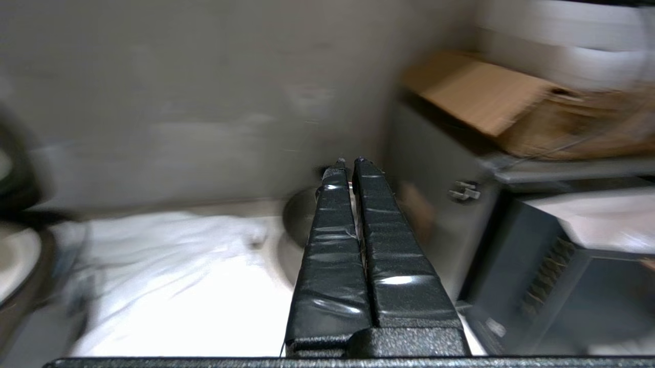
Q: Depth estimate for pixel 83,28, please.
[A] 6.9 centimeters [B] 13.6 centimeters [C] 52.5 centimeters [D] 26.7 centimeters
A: C
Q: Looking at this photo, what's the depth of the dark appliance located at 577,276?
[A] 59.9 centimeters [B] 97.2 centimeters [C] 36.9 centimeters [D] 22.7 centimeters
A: C
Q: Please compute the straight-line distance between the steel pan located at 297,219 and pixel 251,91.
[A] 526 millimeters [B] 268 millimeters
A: B
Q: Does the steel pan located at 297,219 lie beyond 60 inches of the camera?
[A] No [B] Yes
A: A
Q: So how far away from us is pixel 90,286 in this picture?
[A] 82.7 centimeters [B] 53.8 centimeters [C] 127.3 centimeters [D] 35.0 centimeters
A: B
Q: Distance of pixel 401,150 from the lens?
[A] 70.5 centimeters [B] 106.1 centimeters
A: A
